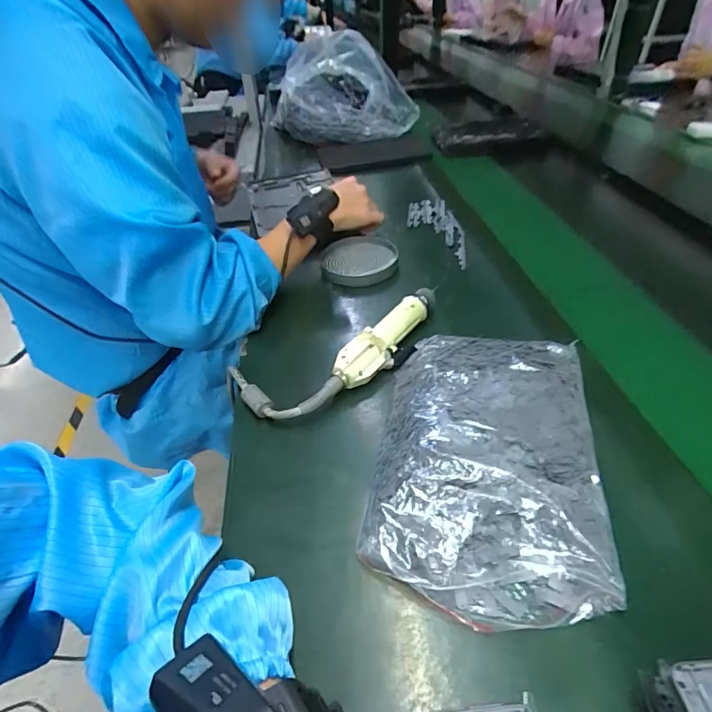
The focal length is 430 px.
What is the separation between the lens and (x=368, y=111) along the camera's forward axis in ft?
3.501

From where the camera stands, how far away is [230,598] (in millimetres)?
242

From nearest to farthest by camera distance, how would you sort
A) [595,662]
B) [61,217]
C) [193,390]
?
[595,662] → [61,217] → [193,390]

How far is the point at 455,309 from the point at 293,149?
0.835m

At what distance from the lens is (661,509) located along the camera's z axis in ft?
1.101

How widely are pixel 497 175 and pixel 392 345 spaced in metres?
0.625

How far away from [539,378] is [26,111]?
527mm

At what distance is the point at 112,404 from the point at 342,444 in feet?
1.826

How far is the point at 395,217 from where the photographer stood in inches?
29.97

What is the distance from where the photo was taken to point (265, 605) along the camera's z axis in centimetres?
24.7

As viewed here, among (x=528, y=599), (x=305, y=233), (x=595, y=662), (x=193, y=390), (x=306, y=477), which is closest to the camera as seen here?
(x=595, y=662)

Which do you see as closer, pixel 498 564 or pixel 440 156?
pixel 498 564

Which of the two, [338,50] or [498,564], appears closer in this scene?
[498,564]

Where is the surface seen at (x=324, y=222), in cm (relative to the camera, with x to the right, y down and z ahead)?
(-4.3, -18.4, 59.2)

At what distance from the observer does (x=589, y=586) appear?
294 millimetres

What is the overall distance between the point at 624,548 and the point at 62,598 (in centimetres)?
36.3

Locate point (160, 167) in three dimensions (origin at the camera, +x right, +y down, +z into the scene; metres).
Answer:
(-0.206, -0.198, 0.454)

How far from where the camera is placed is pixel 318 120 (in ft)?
3.392

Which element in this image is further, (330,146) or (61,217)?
(330,146)

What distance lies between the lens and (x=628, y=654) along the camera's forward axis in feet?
0.861

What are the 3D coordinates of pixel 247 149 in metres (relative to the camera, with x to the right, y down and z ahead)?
(-0.283, -0.540, 1.131)

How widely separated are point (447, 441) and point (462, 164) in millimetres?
786

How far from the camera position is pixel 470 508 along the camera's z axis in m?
0.331
